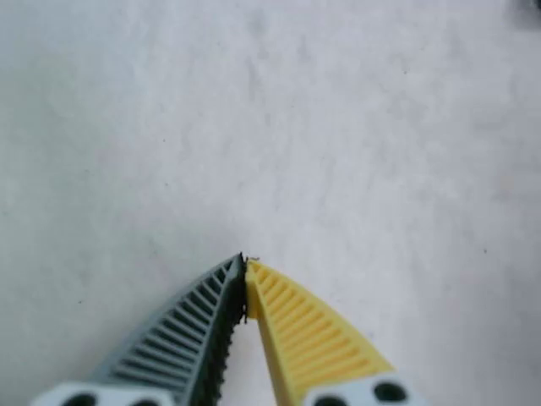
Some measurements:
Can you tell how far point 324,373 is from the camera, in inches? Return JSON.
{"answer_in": 3}
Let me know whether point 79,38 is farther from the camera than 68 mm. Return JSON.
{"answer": true}
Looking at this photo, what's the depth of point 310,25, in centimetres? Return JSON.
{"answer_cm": 16}
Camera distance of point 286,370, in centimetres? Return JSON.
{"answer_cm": 8}
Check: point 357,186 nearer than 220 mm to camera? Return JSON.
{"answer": true}
